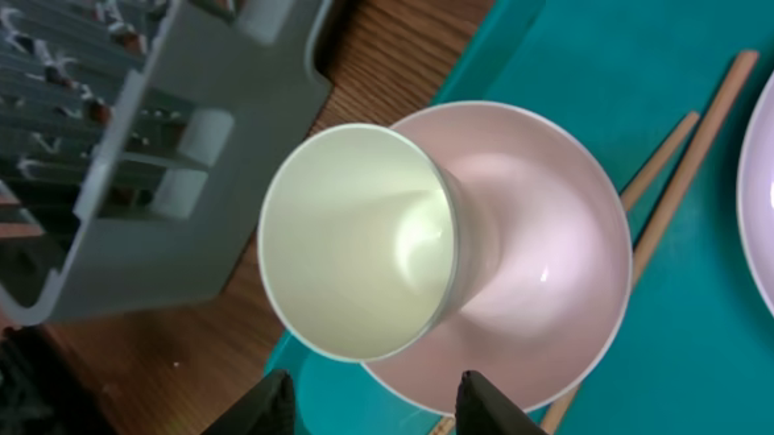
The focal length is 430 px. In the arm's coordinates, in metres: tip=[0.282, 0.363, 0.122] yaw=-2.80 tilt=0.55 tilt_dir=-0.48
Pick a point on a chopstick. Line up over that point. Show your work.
Chopstick: at (744, 61)
Going straight down, the gripper lands at: (416, 350)
Offset right in the picture ~ 0.103 m
Offset up in the picture ~ 0.100 m
Picture right, in the arm's axes = (cos(yaw), sin(yaw)) = (cos(-2.80), sin(-2.80)) = (-0.942, -0.335)
Picture up, in the arm's axes = (-sin(yaw), cos(yaw)) = (0.335, -0.942)
Move = offset right * picture right + offset up * picture up = 0.103 * (-0.942, -0.335) + 0.100 * (0.335, -0.942) = (-0.064, -0.129) m
New position = tip + move = (0.282, 0.363) + (-0.064, -0.129) = (0.218, 0.234) m
Length of the move = sqrt((-0.064)**2 + (-0.129)**2) = 0.144 m
Lined up to begin with (within 0.02 m)? 0.144 >= 0.02, so no
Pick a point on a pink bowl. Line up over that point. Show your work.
Pink bowl: at (530, 334)
Going straight down, the gripper lands at: (416, 350)
Offset right in the picture ~ 0.028 m
Offset up in the picture ~ -0.009 m (as if seen from straight overhead; perspective puts the point's pixel above the landing spot)
Picture right, in the arm's axes = (cos(yaw), sin(yaw)) = (cos(-2.80), sin(-2.80)) = (-0.942, -0.335)
Picture up, in the arm's axes = (-sin(yaw), cos(yaw)) = (0.335, -0.942)
Move = offset right * picture right + offset up * picture up = 0.028 * (-0.942, -0.335) + (-0.009) * (0.335, -0.942) = (-0.029, -0.001) m
New position = tip + move = (0.282, 0.363) + (-0.029, -0.001) = (0.253, 0.362) m
Length of the move = sqrt((-0.029)**2 + (-0.001)**2) = 0.029 m
Lined up to begin with (within 0.02 m)? 0.029 >= 0.02, so no
